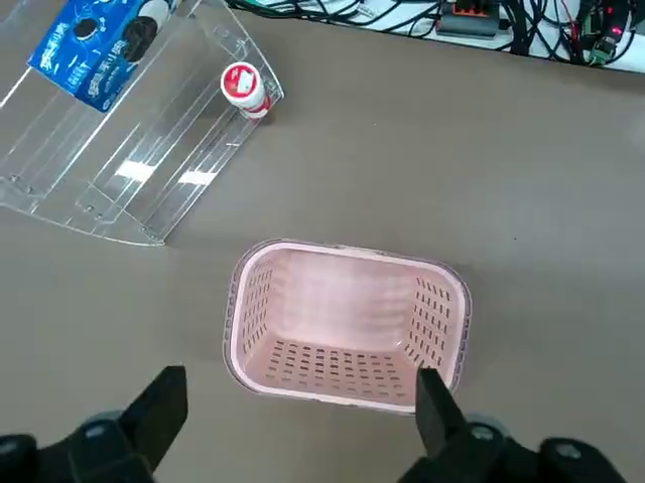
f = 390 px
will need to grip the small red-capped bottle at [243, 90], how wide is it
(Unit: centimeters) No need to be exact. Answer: 5 centimeters
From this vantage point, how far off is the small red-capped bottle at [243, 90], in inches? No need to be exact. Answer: 20 inches
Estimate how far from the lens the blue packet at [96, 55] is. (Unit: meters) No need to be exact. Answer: 0.38 meters
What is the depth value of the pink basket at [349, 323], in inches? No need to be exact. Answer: 26 inches
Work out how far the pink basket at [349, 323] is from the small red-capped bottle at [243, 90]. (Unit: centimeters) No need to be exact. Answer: 39 centimeters
